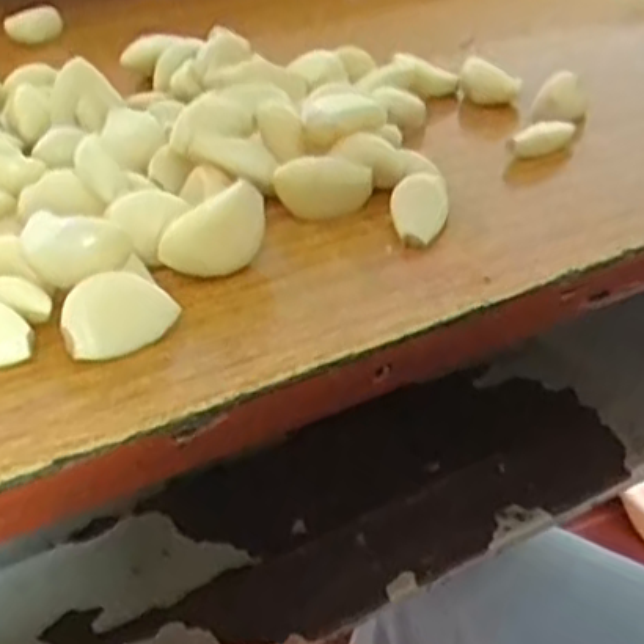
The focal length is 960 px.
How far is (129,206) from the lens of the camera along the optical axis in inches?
9.93

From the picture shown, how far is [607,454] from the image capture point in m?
0.409

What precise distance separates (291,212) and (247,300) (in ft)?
0.141

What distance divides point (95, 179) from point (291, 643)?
17.7cm

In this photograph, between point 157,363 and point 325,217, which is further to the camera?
point 325,217

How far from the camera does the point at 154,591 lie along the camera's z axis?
14.15 inches

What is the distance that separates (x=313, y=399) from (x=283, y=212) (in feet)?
0.239

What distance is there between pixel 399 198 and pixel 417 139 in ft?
0.235

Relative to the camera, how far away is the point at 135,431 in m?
0.199

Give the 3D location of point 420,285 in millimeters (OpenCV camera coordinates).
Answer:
(25, -9, 240)

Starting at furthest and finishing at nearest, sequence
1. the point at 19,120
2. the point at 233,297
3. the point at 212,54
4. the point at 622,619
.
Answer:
the point at 622,619 → the point at 212,54 → the point at 19,120 → the point at 233,297

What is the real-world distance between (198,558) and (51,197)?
16.9 centimetres

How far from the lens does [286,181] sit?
0.869ft

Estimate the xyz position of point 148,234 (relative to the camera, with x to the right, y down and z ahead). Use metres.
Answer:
(-0.045, -0.023, 0.251)

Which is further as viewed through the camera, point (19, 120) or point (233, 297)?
point (19, 120)

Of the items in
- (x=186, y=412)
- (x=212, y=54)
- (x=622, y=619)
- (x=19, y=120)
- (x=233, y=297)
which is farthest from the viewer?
(x=622, y=619)

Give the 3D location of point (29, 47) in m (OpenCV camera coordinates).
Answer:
(-0.127, -0.119, 0.422)

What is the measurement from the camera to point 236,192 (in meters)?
0.242

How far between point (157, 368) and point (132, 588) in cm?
17.3

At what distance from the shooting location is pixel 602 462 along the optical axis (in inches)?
16.02

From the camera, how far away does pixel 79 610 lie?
0.355m

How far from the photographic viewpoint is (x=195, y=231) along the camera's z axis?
23.8cm
